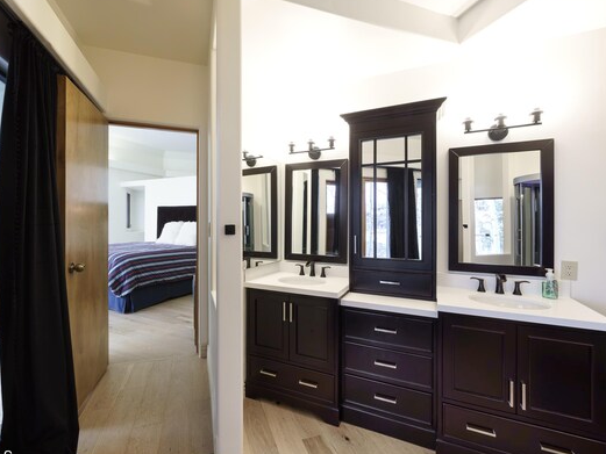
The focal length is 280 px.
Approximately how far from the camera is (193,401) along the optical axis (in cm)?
207

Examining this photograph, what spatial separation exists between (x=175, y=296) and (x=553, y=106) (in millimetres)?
5199

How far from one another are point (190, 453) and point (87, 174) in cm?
194

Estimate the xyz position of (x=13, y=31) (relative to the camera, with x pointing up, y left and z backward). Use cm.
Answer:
(92, 137, -134)

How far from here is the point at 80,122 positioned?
75.0 inches

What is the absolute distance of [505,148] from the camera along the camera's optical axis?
1968 mm

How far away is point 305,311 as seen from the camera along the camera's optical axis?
1.95 m

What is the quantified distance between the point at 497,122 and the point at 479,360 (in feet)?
5.16

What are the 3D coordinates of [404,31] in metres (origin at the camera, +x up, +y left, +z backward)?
(1.27, -0.66, -1.85)

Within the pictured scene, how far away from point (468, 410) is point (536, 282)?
97 cm

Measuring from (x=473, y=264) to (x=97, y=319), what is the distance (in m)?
2.89

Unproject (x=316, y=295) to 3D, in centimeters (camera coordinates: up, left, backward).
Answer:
(-47, -9, -191)

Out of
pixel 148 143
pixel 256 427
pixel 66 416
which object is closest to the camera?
pixel 66 416

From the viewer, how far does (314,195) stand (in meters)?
2.49

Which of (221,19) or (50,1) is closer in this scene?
(221,19)

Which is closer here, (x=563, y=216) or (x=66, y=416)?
(x=66, y=416)

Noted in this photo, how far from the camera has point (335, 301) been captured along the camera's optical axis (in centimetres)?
187

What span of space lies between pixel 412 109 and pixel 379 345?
5.12ft

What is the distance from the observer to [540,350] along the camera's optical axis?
1437 millimetres

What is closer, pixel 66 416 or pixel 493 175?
pixel 66 416

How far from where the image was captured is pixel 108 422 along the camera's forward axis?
1.83m

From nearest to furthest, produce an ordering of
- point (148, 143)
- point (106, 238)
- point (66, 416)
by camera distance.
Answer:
point (66, 416) → point (106, 238) → point (148, 143)

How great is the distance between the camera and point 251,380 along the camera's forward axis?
6.95 feet
